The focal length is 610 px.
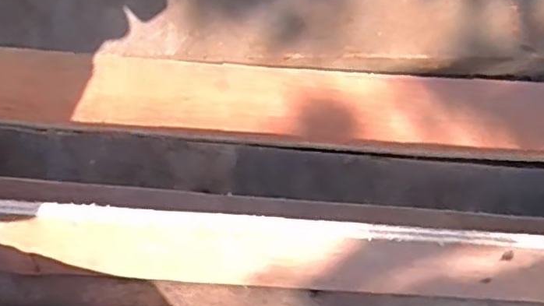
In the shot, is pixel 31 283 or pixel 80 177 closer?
pixel 31 283

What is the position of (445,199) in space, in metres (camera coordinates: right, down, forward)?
(0.197, 0.053, 0.683)

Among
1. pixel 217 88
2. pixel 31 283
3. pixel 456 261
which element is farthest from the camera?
pixel 217 88

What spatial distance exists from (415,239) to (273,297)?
14.9 cm

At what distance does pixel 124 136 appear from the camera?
717 millimetres

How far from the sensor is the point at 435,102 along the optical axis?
0.764 metres

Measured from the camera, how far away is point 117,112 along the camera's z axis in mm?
754

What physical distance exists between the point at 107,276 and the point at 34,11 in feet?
1.465

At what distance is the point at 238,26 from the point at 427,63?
9.55 inches

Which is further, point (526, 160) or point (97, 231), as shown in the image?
point (526, 160)

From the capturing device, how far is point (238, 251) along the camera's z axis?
1.589 feet

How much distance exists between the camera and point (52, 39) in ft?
2.766

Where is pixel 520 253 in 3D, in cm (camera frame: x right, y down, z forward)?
(19.1, 7.7, 45.4)

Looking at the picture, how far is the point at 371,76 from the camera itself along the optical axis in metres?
0.780

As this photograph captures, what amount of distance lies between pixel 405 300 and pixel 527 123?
33.8 cm

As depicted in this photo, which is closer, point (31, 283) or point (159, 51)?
point (31, 283)

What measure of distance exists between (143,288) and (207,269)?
68 millimetres

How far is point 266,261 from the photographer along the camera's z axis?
489 millimetres

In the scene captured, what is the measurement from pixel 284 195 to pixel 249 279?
176mm

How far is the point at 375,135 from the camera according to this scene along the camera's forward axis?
73.5cm

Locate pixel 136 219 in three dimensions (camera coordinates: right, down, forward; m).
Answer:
(-0.101, 0.050, 0.466)

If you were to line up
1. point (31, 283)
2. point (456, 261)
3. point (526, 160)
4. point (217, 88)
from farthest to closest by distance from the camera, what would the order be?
point (217, 88)
point (526, 160)
point (31, 283)
point (456, 261)

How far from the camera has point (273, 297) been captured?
534 mm
